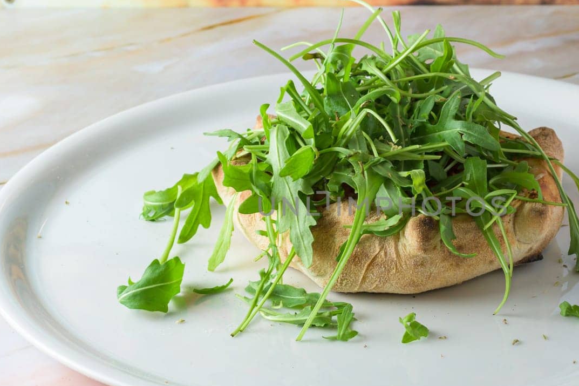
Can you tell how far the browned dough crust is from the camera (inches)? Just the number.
21.6
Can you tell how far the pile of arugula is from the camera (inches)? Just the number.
21.5
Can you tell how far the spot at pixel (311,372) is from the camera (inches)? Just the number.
20.3
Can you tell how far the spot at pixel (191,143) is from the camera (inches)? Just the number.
27.3
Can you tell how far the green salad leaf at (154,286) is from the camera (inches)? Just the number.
21.8
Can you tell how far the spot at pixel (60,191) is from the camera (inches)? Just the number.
25.4
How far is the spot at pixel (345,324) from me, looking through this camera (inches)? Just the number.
21.1
